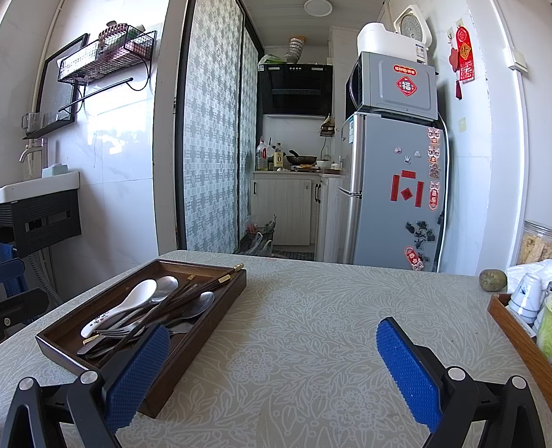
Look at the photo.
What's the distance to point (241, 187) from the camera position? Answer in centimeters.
201.7
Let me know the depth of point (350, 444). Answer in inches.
5.2
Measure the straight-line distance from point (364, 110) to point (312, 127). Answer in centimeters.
178.0
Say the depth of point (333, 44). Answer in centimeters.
196.3
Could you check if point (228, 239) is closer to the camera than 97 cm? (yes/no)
No
